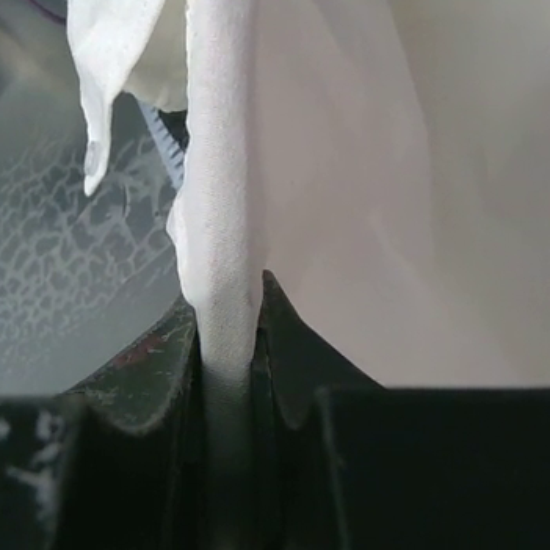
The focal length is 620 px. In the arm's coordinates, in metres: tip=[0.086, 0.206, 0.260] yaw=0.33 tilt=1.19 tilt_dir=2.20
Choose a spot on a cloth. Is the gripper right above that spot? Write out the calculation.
Cloth: pixel (470, 129)
Where the gripper would land: (491, 300)
Gap right in the picture ≈ -0.005 m
Gap up in the picture ≈ 0.101 m
Picture right, in the arm's axes = (cos(yaw), sin(yaw)) = (cos(0.33), sin(0.33)) = (0.946, 0.324)
Picture up, in the arm's axes = (-sin(yaw), cos(yaw)) = (-0.324, 0.946)
Move = gap right × picture right + gap up × picture up = -0.005 × (0.946, 0.324) + 0.101 × (-0.324, 0.946) = (-0.037, 0.094) m
Target = tip + move = (0.086, 0.206) + (-0.037, 0.094) = (0.049, 0.300) m
Distance to move = √((-0.037)² + 0.094²) = 0.101 m
Lined up (within 0.02 m)? 0.101 ≥ 0.02, so no
